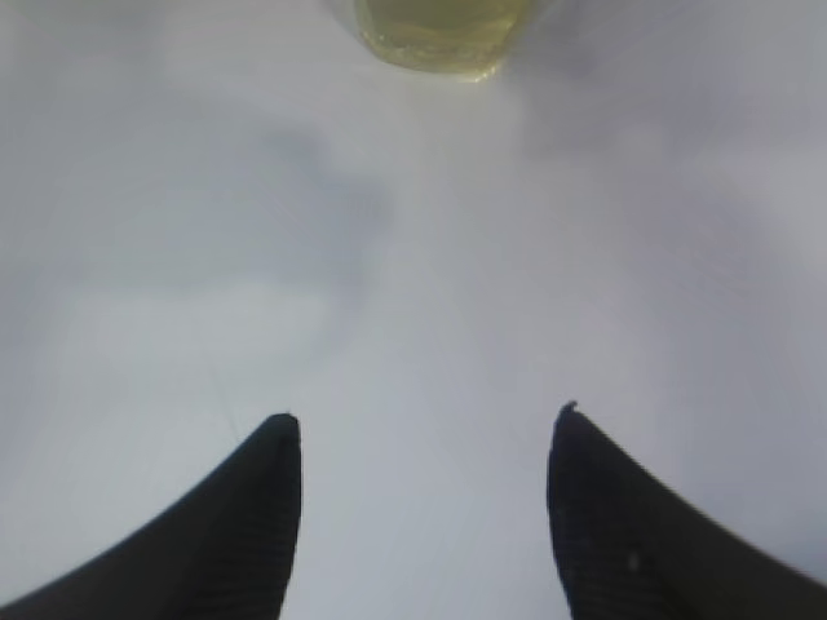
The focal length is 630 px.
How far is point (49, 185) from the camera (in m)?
0.26
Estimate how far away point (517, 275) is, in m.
0.26
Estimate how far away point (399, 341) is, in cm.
26.3
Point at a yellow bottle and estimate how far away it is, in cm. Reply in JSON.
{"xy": [427, 35], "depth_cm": 20.5}
